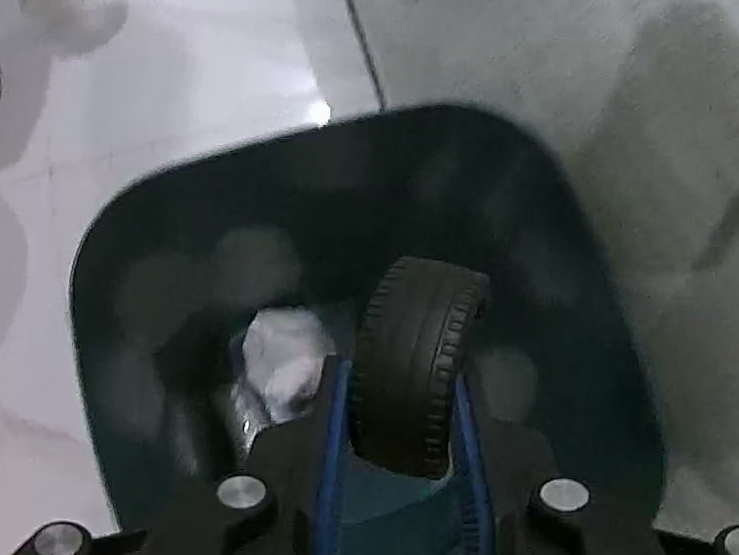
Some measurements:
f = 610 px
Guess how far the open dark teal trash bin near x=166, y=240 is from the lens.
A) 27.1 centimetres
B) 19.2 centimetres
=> A) 27.1 centimetres
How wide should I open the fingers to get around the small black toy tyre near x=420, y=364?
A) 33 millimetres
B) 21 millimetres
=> B) 21 millimetres
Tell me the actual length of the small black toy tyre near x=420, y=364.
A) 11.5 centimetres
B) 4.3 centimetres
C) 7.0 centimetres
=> B) 4.3 centimetres
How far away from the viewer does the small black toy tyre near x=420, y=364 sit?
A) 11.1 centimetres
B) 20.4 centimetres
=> A) 11.1 centimetres
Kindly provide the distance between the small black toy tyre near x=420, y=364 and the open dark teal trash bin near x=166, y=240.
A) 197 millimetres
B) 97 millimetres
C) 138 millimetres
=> A) 197 millimetres
